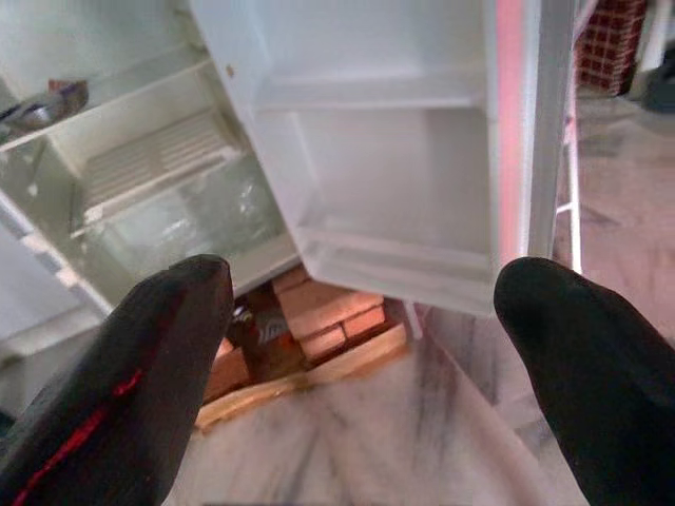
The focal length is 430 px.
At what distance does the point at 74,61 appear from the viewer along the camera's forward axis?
2.784ft

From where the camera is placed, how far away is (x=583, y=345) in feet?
0.23

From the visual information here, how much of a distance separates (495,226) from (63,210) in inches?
28.68

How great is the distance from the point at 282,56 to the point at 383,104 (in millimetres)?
172

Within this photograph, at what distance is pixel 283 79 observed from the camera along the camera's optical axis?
1.897 feet

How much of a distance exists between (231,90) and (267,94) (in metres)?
0.05

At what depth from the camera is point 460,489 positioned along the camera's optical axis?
2.467 feet

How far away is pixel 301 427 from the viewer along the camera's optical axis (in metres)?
0.90

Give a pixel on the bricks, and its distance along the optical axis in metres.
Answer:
(326,316), 0.880 metres

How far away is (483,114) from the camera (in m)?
0.43

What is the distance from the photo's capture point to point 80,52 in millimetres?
846

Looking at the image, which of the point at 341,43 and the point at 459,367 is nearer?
the point at 341,43

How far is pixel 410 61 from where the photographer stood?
1.527 feet

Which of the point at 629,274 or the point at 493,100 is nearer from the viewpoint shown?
the point at 493,100

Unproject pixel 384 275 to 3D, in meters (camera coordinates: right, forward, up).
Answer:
(0.077, 0.698, -0.037)

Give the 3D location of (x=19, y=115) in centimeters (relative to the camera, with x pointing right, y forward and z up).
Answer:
(-48.4, 65.7, 21.1)

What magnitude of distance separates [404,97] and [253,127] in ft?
0.74

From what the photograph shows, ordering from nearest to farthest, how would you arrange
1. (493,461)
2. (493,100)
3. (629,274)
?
(493,100) → (493,461) → (629,274)
